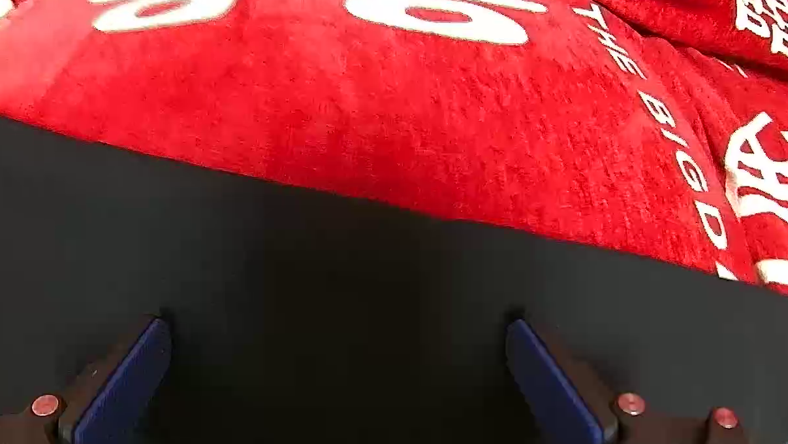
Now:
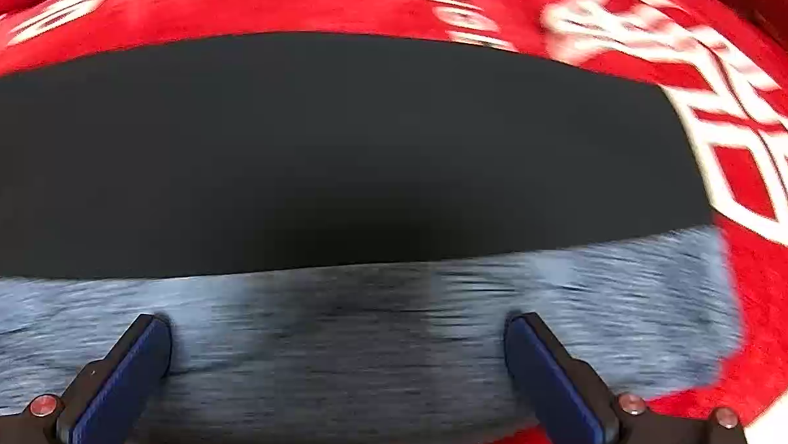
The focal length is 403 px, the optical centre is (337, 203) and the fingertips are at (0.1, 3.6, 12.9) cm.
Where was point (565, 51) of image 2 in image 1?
[739, 205]
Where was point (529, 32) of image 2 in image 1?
[713, 169]
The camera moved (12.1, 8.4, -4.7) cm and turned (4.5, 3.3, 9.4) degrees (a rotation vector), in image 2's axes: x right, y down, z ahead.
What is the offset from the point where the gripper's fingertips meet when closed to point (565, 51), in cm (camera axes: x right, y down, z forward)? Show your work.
In image 1: (739, 205)
Lens distortion: too large to triangulate
Depth ≈ 25.4 cm
Right of the camera ≈ 17.3 cm
Down from the camera ≈ -11.5 cm
Offset = (right, down, depth) − fingertips = (17.3, -11.5, 25.4) − (0.1, 3.6, 12.9) = (17.2, -15.1, 12.5) cm
Between the fingers? no
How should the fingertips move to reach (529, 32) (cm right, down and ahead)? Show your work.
In image 1: (713, 169)
Lens distortion: too large to triangulate
Depth ≈ 26.1 cm
Right of the camera ≈ 14.6 cm
Down from the camera ≈ -13.0 cm
Offset = (right, down, depth) − fingertips = (14.6, -13.0, 26.1) − (0.1, 3.6, 12.9) = (14.5, -16.6, 13.2) cm
Between the fingers? no
